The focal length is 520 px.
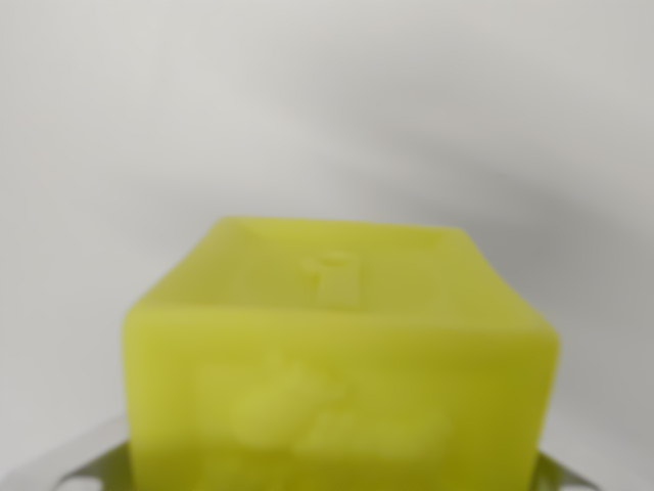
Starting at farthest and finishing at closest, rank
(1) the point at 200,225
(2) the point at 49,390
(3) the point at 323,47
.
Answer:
1. (2) the point at 49,390
2. (1) the point at 200,225
3. (3) the point at 323,47

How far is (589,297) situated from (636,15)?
0.14m

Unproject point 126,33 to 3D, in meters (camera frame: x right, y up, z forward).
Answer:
(-0.096, 0.098, 0.239)

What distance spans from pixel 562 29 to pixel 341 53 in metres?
0.10

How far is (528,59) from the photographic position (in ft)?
0.80

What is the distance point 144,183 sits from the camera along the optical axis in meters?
0.26

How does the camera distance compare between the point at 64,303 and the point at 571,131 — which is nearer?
the point at 571,131

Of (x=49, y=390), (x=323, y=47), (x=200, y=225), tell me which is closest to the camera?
(x=323, y=47)

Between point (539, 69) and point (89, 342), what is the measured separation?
0.27 meters

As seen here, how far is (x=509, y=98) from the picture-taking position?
0.25 meters

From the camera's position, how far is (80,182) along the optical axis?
25.9 centimetres

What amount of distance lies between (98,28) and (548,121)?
0.707ft

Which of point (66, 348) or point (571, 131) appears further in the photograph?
point (66, 348)

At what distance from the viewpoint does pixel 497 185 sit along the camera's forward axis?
0.26 metres

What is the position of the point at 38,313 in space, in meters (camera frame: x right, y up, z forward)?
(-0.159, -0.035, 0.279)

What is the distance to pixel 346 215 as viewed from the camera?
0.27 m

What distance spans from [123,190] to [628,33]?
253mm

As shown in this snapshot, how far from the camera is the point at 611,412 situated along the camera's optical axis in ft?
0.98

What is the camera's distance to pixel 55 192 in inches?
10.24

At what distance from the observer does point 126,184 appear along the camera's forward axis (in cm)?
26.0

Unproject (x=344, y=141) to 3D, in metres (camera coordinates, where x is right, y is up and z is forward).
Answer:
(0.005, 0.052, 0.255)

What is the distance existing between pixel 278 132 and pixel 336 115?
1.17 inches
